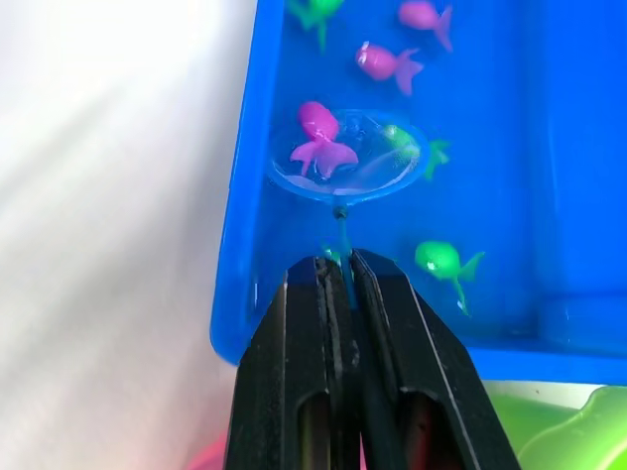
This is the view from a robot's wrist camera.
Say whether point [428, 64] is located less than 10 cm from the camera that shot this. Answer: no
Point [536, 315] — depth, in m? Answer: Somewhere near 0.186 m.
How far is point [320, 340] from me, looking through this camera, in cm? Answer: Depth: 6.2 cm.
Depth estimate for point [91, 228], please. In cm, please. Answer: Close to 18.5 cm.
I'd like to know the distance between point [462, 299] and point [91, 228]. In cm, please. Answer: Around 17.8 cm.
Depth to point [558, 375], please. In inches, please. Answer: That's 5.0 in.
